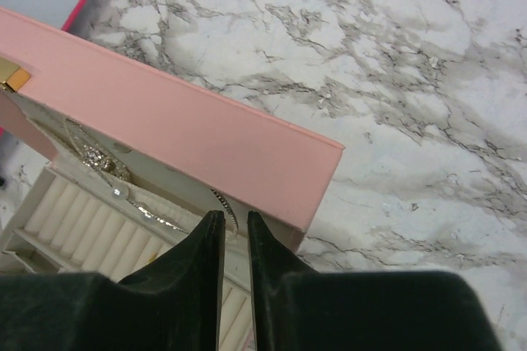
[request] How far should the hand move laterally to line up with the gold clasp near 4,73?
[reply] 8.5 centimeters left
[request] How far does the arm still need to advance before the fingertips are even with the gold clasp near 4,73?
[reply] 2.4 centimeters
